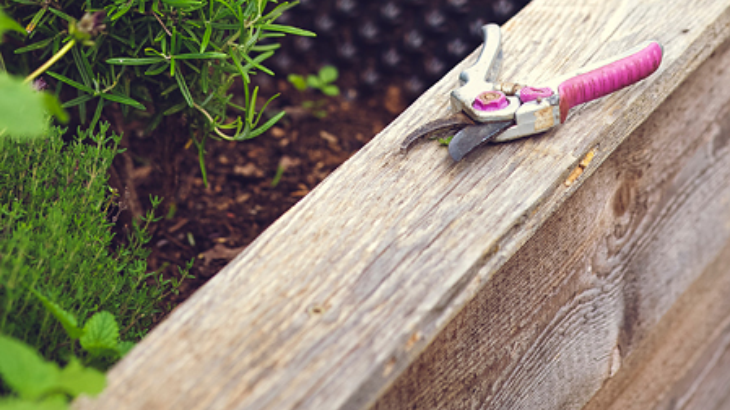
**As seen in the photo, which lies farther from the camera: the pink shear handle at (x=608, y=78) or the surface at (x=28, y=103)?**
the pink shear handle at (x=608, y=78)

**Find the depth of the surface at (x=262, y=259).**
33.5in

**Tell me the distance from the viewpoint to the pruning shears at (x=525, y=101).**
36.6in

**Check whether the distance from the camera to the surface at (x=381, y=238) is below 50in.**
yes

**Depth estimate for the surface at (x=251, y=41), please.**
36.4in

**If you stretched a string from the pink shear handle at (x=608, y=78) straight to the pruning shears at (x=525, y=101), how long would it be?**
2.5in

**Using depth, how far is the surface at (x=381, y=238) from the surface at (x=251, y=41)?**
6.2in

**I want to know how far the surface at (x=28, y=103) is from the surface at (x=262, y=259).**
6.8in

